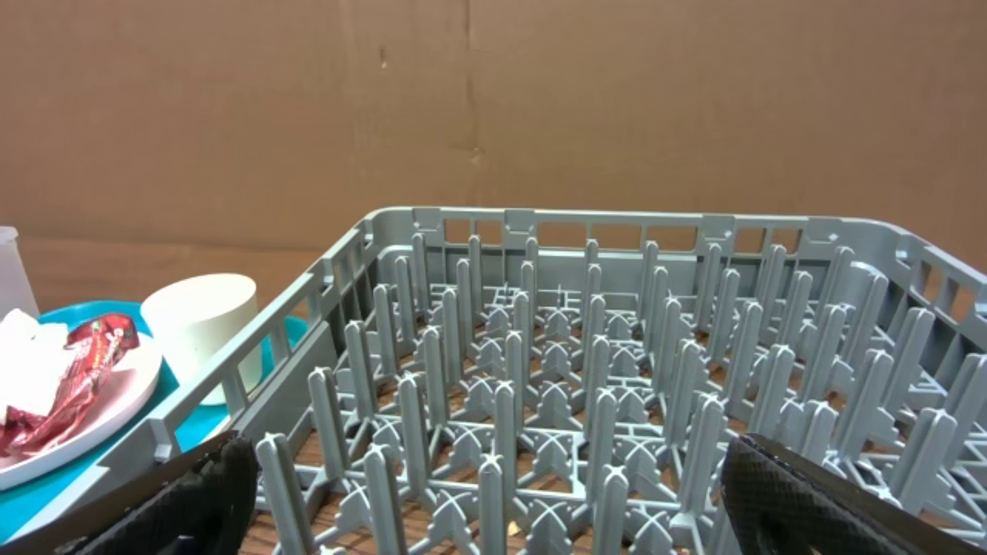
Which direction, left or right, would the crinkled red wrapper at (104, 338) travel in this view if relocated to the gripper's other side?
right

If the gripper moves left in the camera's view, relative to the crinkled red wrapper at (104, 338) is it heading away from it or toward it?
toward it

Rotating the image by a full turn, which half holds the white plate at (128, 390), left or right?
left

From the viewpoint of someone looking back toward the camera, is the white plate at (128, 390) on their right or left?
right

